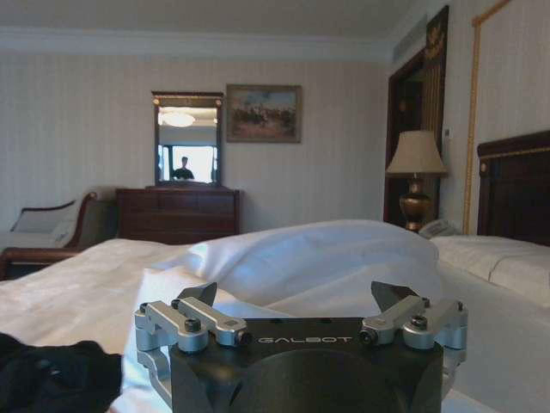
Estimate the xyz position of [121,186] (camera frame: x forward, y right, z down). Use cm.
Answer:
(363.7, -166.5, -27.2)

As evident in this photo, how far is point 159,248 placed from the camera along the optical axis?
1.539m

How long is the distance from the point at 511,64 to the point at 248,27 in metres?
2.409

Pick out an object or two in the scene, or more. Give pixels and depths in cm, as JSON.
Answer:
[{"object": "clothes", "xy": [51, 379], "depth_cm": 46.5}]

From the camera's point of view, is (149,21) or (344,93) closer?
(149,21)

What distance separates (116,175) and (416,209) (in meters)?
2.996

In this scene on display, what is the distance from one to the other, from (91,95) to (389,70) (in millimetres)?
3169

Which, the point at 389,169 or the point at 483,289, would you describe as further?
the point at 389,169

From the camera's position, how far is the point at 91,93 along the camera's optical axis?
3551 mm

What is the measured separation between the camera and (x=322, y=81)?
142.97 inches

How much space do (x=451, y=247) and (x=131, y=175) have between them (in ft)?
10.450

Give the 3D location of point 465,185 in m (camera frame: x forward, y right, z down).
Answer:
(2.202, 1.233, -0.171)

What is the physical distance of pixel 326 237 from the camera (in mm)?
548

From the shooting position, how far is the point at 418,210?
7.877ft

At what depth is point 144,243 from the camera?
5.460 ft

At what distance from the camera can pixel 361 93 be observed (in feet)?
11.992

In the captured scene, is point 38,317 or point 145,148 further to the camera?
point 145,148

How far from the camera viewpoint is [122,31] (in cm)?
344.5
